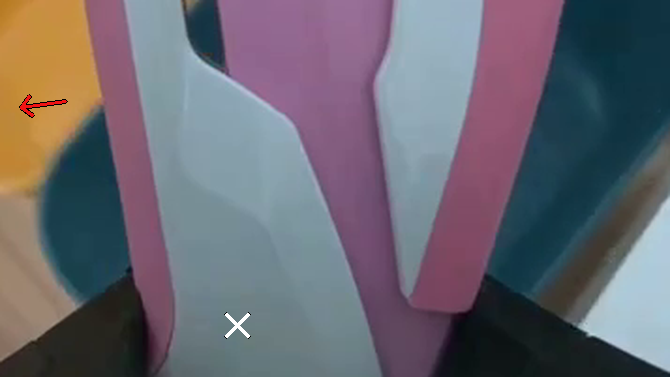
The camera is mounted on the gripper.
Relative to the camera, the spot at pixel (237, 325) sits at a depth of 8.4 centimeters.
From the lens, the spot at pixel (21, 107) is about 28.4 centimeters away.
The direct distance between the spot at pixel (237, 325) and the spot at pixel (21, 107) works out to 25.3 centimeters.
